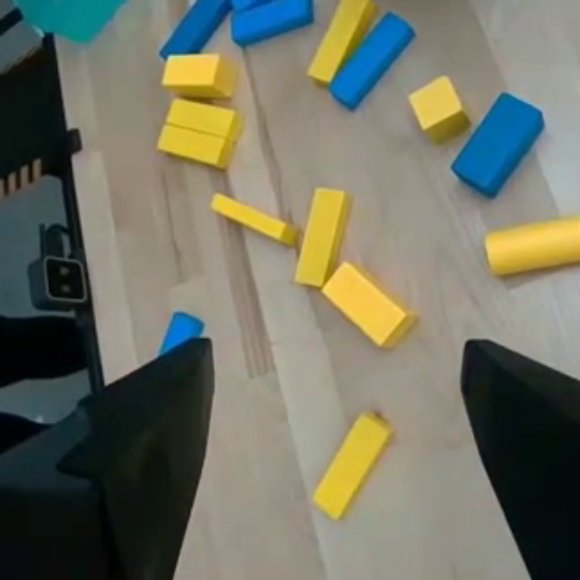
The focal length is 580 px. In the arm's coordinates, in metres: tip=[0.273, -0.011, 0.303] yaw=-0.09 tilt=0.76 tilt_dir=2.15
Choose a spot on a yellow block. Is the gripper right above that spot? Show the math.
Yellow block: at (370, 433)
Going straight down, the gripper lands at: (552, 376)
Gap right in the image: about -0.120 m
Gap up in the image: about -0.038 m
Image right, in the arm's axes = (cos(yaw), sin(yaw)) = (cos(-0.09), sin(-0.09)) = (0.996, -0.090)
Image up, in the arm's axes = (-sin(yaw), cos(yaw)) = (0.090, 0.996)
Move = gap right * image right + gap up * image up = -0.120 * (0.996, -0.090) + (-0.038) * (0.090, 0.996) = (-0.123, -0.027) m
Goal = tip + move = (0.273, -0.011) + (-0.123, -0.027) = (0.150, -0.038) m
Length of the move = sqrt((-0.123)^2 + (-0.027)^2) = 0.126 m
Lined up (within 0.02 m)? 0.126 >= 0.02, so no
